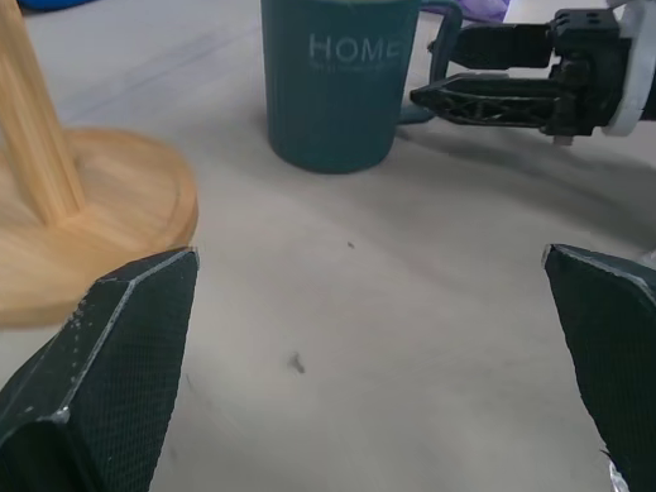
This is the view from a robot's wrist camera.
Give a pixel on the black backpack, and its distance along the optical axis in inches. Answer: No black backpack in view
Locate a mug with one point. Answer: 340,53
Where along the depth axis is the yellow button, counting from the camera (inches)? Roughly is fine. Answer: Not visible
